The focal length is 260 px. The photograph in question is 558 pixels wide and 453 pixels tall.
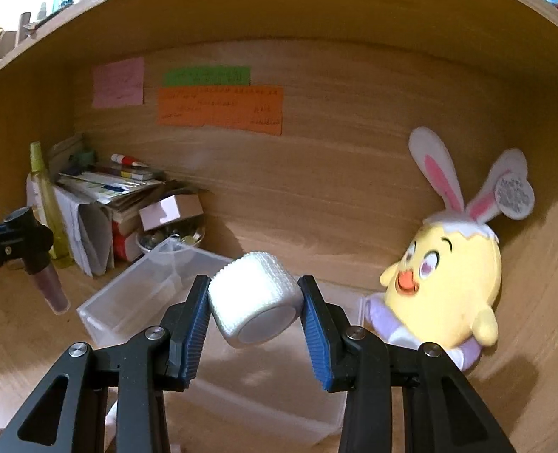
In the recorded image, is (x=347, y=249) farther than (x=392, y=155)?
Yes

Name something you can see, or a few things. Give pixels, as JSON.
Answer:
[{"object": "clear box", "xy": [121, 302]}]

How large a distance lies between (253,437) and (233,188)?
1.083 ft

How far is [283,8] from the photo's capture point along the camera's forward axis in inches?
6.63

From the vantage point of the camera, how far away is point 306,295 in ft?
0.34

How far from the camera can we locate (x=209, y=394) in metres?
0.17

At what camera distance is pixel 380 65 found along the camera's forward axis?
260mm

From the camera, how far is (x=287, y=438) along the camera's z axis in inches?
7.13

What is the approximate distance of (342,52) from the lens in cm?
26.6

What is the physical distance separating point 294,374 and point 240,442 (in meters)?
0.10

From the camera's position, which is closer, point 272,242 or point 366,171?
point 366,171

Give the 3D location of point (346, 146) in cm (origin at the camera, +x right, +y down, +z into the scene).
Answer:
(8.9, -10.2, 32.0)

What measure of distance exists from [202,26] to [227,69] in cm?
9.5

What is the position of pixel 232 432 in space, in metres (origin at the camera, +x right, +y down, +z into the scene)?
(-0.038, 0.195, 0.188)

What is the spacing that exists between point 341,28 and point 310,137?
0.15 metres

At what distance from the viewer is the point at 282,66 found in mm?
293

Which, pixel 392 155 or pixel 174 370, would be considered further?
pixel 392 155

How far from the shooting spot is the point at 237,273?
102 millimetres
